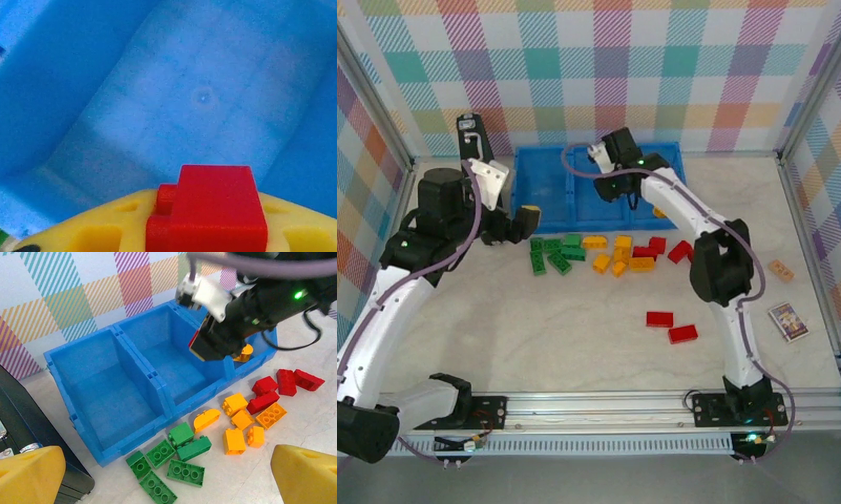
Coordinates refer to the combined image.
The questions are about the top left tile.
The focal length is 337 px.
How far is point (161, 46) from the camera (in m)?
0.231
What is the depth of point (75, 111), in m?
0.205
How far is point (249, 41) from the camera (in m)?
0.236
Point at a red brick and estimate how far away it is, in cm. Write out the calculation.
Location: (205, 214)
Edge pixels: (146, 225), (267, 225)
Span in pixels = 267 − 146 = 121 px
Real span ≈ 2.4 cm
Depth = focal length × real span / span in pixels = 337 × 2.4 / 121 = 6.7 cm
